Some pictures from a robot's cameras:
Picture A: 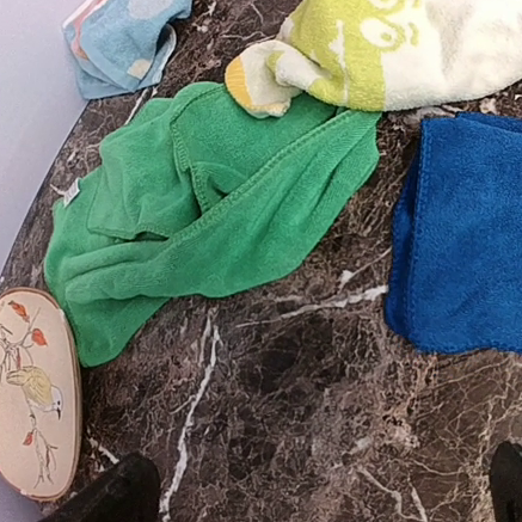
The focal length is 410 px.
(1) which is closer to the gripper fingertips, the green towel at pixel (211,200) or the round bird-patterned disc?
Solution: the green towel
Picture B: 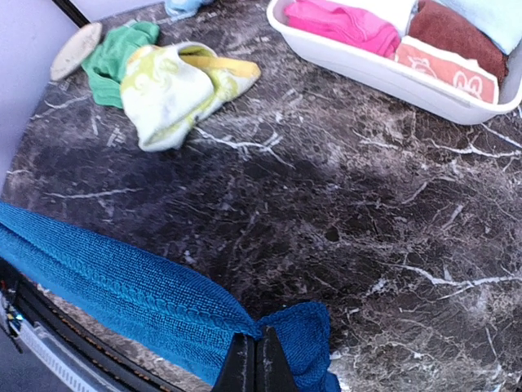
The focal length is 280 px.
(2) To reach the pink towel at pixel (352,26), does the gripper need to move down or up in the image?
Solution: up
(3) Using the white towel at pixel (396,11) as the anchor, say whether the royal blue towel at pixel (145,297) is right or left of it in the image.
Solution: left
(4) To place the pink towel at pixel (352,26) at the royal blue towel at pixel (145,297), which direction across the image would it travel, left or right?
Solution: left
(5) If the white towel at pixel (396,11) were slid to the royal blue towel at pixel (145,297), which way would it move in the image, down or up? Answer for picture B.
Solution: down
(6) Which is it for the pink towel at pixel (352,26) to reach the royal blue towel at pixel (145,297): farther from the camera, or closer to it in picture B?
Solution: closer
